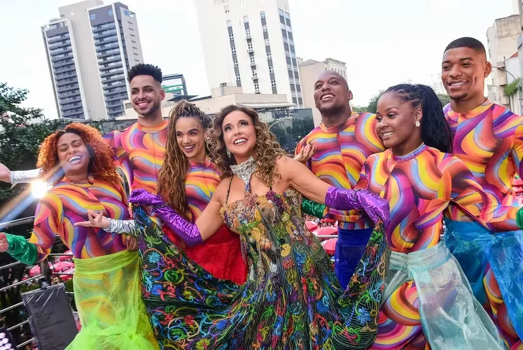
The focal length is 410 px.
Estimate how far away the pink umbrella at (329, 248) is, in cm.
559.0
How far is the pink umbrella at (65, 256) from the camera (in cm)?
734.8
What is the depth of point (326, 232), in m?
6.316
